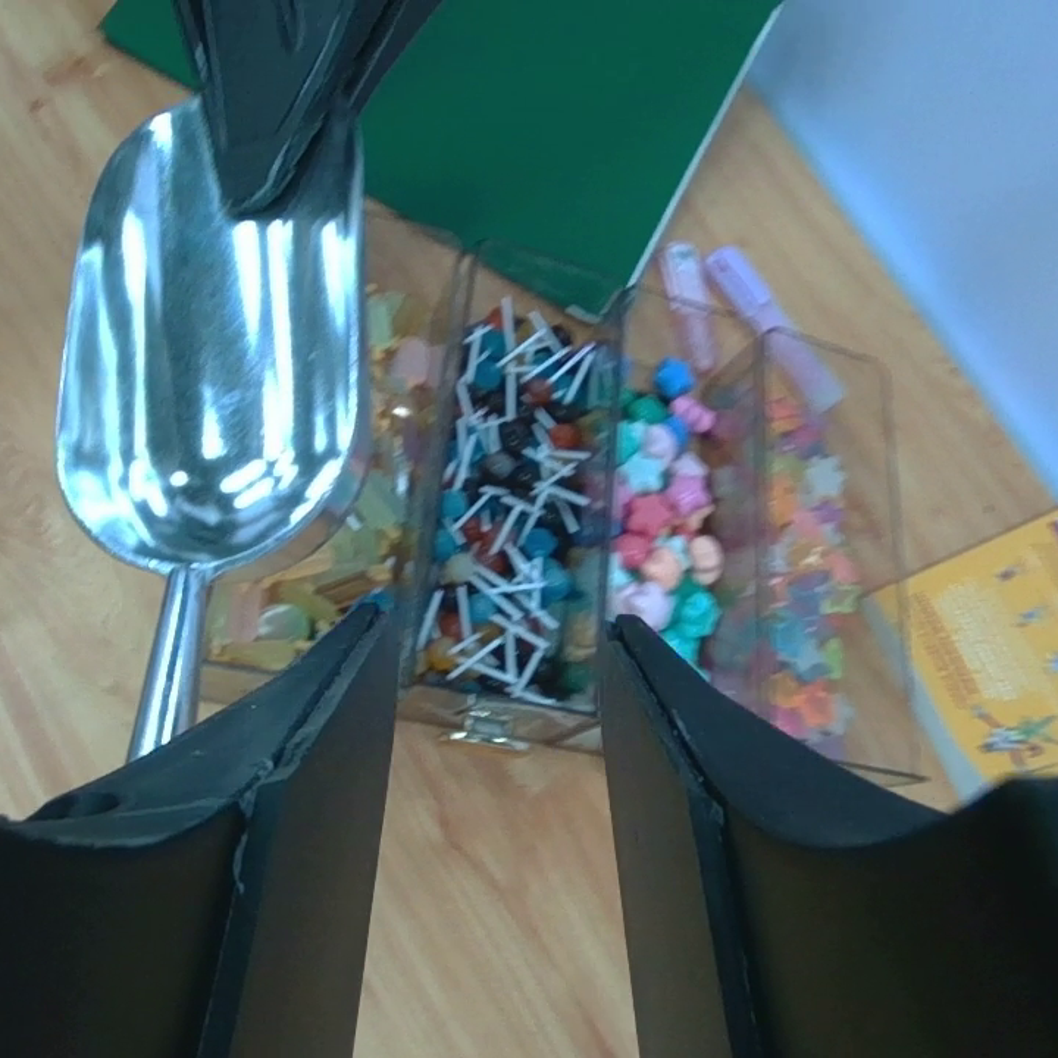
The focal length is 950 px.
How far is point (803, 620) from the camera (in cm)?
48.5
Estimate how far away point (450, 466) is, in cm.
45.2
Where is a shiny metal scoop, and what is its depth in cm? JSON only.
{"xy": [213, 357], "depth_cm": 19.3}
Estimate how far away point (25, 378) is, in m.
0.425
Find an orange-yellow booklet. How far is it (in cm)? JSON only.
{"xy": [1049, 663], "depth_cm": 53.8}
